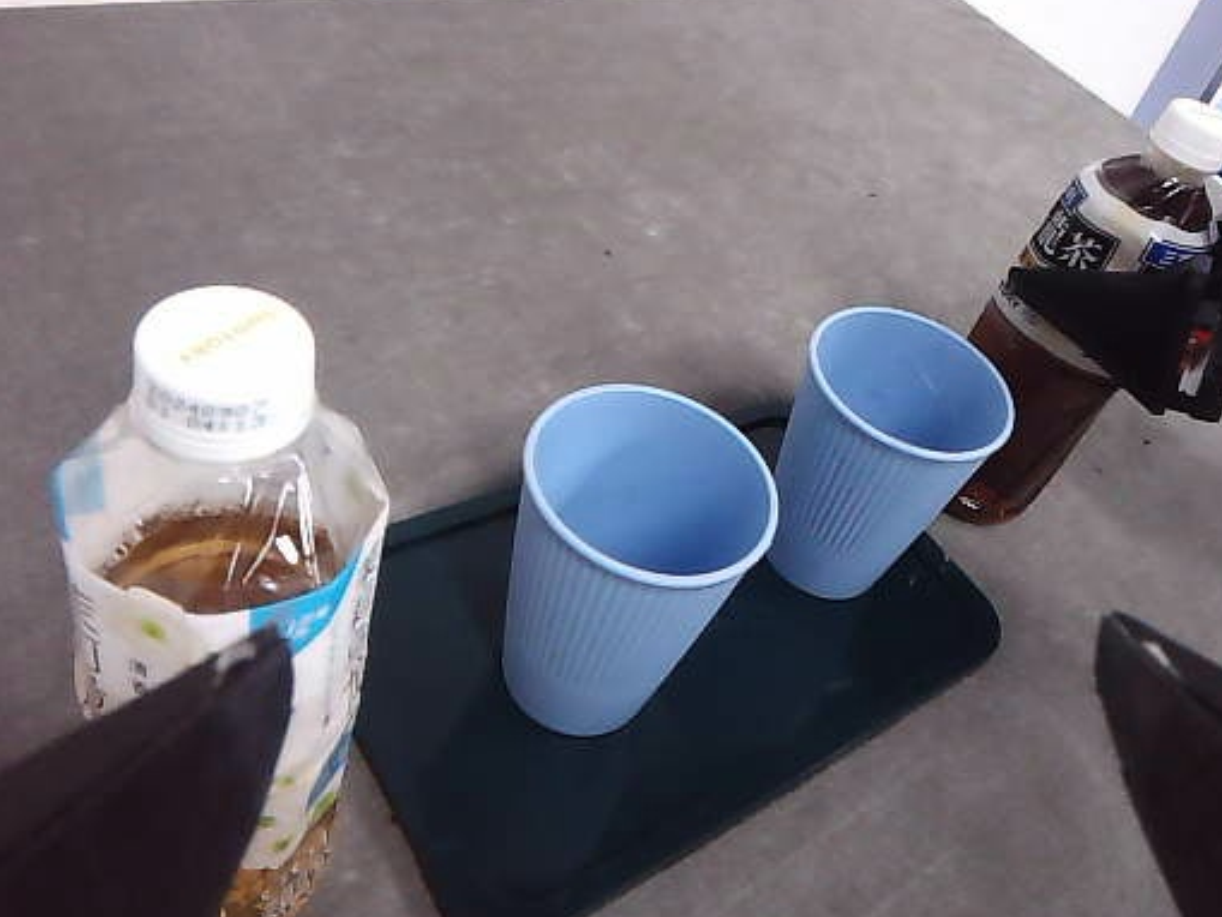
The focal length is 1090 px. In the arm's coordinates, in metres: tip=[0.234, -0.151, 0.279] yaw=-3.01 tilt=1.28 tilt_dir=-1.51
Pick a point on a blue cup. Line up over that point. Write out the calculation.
Blue cup: pixel (901, 411)
Spot straight below the gripper: below the picture
Gap right in the picture: about 0.129 m
Gap up in the picture: about 0.283 m
Picture right, in the arm's axes = (cos(yaw), sin(yaw)) = (cos(-3.01), sin(-3.01)) = (-0.991, -0.131)
Picture up, in the arm's axes = (-sin(yaw), cos(yaw)) = (0.131, -0.991)
Move = gap right * picture right + gap up * picture up = 0.129 * (-0.991, -0.131) + 0.283 * (0.131, -0.991) = (-0.091, -0.297) m
Goal = tip + move = (0.234, -0.151) + (-0.091, -0.297) = (0.143, -0.448) m
Length of the move = sqrt((-0.091)^2 + (-0.297)^2) = 0.311 m
Already lined up (within 0.02 m)? 0.311 >= 0.02, so no
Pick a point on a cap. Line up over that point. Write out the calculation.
Cap: pixel (224, 390)
Spot straight below the gripper: below the picture
Gap right in the picture: about -0.077 m
Gap up in the picture: about 0.070 m
Picture right, in the arm's axes = (cos(yaw), sin(yaw)) = (cos(-3.01), sin(-3.01)) = (-0.991, -0.131)
Picture up, in the arm's axes = (-sin(yaw), cos(yaw)) = (0.131, -0.991)
Move = gap right * picture right + gap up * picture up = -0.077 * (-0.991, -0.131) + 0.070 * (0.131, -0.991) = (0.085, -0.059) m
Goal = tip + move = (0.234, -0.151) + (0.085, -0.059) = (0.319, -0.210) m
Length of the move = sqrt(0.085^2 + (-0.059)^2) = 0.103 m
Already lined up (within 0.02 m)? 0.103 >= 0.02, so no
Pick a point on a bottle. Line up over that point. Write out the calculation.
Bottle: pixel (224, 502)
Spot straight below the gripper: below the picture
Gap right in the picture: about -0.077 m
Gap up in the picture: about 0.070 m
Picture right, in the arm's axes = (cos(yaw), sin(yaw)) = (cos(-3.01), sin(-3.01)) = (-0.991, -0.131)
Picture up, in the arm's axes = (-sin(yaw), cos(yaw)) = (0.131, -0.991)
Move = gap right * picture right + gap up * picture up = -0.077 * (-0.991, -0.131) + 0.070 * (0.131, -0.991) = (0.085, -0.059) m
Goal = tip + move = (0.234, -0.151) + (0.085, -0.059) = (0.319, -0.210) m
Length of the move = sqrt(0.085^2 + (-0.059)^2) = 0.103 m
Already lined up (within 0.02 m)? 0.103 >= 0.02, so no
